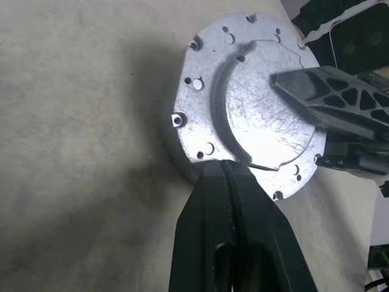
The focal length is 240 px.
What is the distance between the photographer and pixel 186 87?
105 millimetres

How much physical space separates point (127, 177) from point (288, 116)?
8.2 centimetres

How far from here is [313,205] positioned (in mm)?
231

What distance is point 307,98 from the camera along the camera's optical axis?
11.7 cm

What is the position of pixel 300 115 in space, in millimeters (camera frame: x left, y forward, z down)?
(-54, 123, -16)

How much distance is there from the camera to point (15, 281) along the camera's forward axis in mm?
71

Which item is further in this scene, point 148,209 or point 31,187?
point 148,209

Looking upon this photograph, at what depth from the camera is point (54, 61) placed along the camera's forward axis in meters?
0.101

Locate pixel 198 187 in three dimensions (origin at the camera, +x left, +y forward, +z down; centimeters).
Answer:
(-0.1, 7.7, 1.3)

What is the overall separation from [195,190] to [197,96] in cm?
4.8

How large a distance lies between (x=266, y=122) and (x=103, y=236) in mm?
86

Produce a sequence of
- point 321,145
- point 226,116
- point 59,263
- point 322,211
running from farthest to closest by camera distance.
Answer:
point 322,211
point 321,145
point 226,116
point 59,263

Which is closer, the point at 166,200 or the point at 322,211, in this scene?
the point at 166,200

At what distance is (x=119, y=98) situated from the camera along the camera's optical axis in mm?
118

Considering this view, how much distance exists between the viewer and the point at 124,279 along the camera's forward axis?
0.092m

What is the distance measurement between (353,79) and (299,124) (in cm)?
3.6

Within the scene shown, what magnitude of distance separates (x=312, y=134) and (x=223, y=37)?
0.068m

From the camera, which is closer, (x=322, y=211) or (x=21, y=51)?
(x=21, y=51)

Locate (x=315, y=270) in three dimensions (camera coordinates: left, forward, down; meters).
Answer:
(-0.096, 0.188, 0.099)

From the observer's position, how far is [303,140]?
124 millimetres

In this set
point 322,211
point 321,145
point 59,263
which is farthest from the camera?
point 322,211

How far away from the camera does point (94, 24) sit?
125 millimetres

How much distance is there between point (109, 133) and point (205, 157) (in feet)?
0.144
